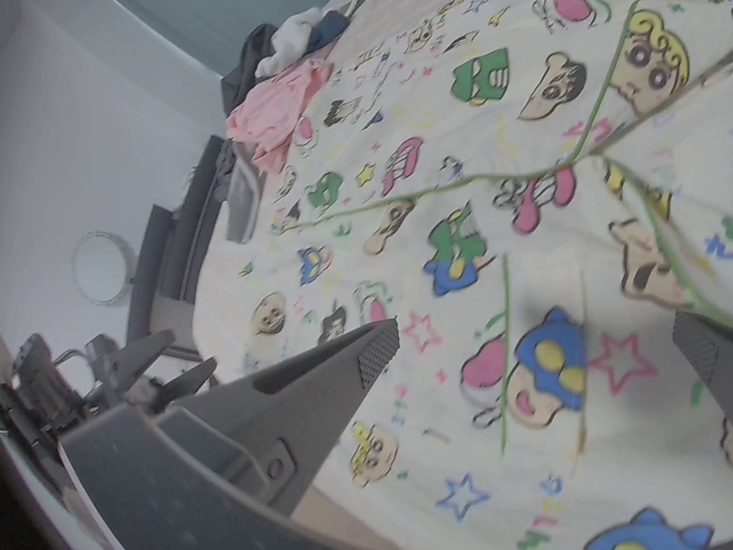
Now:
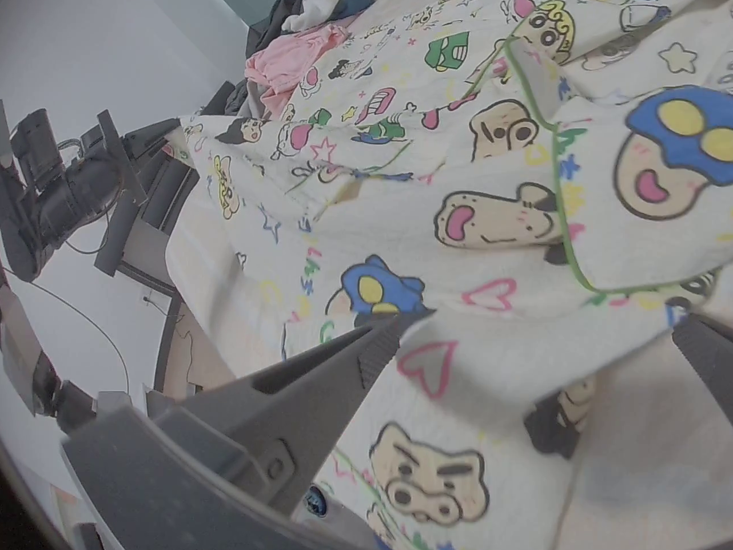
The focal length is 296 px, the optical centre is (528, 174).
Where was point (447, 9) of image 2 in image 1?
[452, 19]
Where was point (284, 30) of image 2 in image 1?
[259, 77]
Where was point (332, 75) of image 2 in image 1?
[328, 121]
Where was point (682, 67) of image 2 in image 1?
out of view
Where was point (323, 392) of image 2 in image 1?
on the gripper
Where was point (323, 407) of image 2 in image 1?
on the gripper
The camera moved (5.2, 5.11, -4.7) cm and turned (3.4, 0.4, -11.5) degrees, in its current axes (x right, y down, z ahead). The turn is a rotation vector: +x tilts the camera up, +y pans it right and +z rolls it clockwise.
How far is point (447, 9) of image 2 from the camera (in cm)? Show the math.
Same point in image 1: (452, 19)
Lens distortion: too large to triangulate
Estimated depth: about 33.2 cm
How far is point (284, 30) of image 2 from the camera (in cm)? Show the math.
Same point in image 1: (259, 77)
Lens distortion: too large to triangulate
Estimated depth: about 50.2 cm
